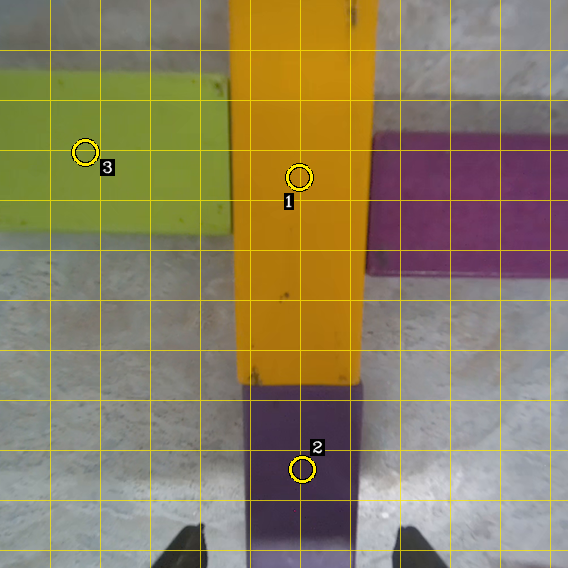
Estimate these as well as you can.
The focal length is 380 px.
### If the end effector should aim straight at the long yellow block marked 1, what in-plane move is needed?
0.1 cm left, 7.9 cm up

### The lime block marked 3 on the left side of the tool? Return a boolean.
true

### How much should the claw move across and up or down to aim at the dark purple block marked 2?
0.0 cm right, 1.7 cm up

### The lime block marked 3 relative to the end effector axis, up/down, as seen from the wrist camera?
8.3 cm up

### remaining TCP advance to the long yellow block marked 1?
about 2.1 cm

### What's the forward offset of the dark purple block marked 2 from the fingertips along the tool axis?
about 0.6 cm

